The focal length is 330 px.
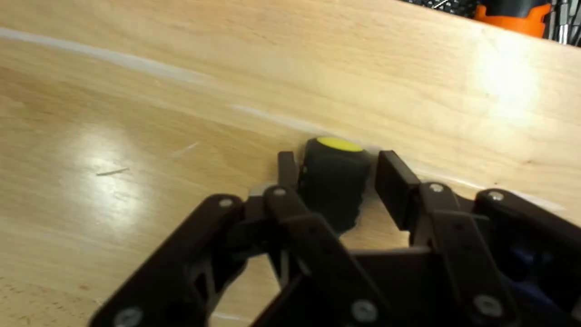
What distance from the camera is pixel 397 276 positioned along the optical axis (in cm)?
8.7

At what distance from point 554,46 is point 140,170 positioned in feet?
0.744

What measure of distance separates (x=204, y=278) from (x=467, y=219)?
0.081m

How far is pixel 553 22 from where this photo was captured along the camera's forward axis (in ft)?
0.815

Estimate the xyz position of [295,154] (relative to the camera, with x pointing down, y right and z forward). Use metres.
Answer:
(-0.006, 0.002, 0.186)

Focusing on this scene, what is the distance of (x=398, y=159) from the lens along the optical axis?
160 mm

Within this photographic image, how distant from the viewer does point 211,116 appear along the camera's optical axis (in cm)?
18.3

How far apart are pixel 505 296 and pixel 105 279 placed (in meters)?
0.224

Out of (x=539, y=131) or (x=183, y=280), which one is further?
(x=539, y=131)

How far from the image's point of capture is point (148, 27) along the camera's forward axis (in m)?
0.173

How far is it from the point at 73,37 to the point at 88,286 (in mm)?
153

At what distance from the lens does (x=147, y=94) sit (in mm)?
182

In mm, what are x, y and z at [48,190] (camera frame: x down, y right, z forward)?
(15, -147, 201)

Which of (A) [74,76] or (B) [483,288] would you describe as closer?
(B) [483,288]

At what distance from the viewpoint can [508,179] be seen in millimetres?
181

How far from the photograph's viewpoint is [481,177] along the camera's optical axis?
0.596 ft

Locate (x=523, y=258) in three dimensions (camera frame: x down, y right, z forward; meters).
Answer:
(0.031, 0.077, 0.111)

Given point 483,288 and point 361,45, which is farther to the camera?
point 361,45

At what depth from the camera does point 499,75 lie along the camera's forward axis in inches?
6.61

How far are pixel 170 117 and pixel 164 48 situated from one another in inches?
1.44

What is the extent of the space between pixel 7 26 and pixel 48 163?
0.250 feet
